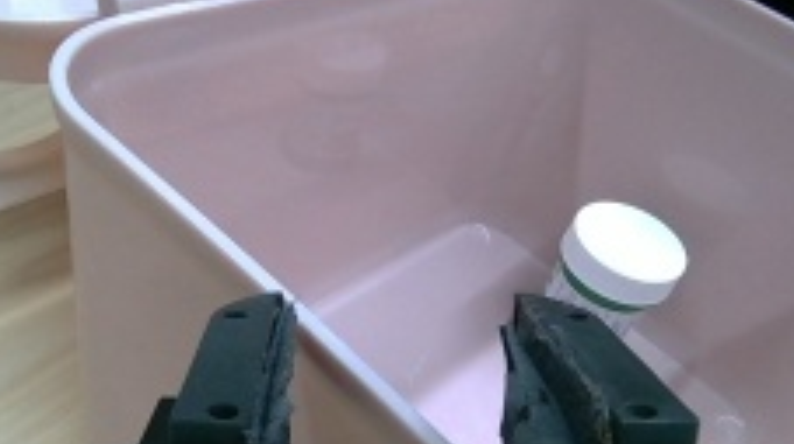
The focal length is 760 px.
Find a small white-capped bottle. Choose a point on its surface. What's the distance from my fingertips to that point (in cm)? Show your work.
Where the fingertips would meet: at (405, 365), depth ≈ 11.2 cm
Small white-capped bottle: at (620, 263), depth ≈ 25.0 cm
Forward = object depth - fingertip depth = 25.0 - 11.2 = 13.8 cm
Right of the fingertips ≈ 8.4 cm
Down from the fingertips ≈ -2.5 cm
Straight-line distance = √(forward² + right² + down²) = √(13.8² + 8.4² + (-2.5)²) = 16.3 cm
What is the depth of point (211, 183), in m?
0.200
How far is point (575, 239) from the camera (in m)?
0.256
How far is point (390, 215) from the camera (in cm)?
28.1
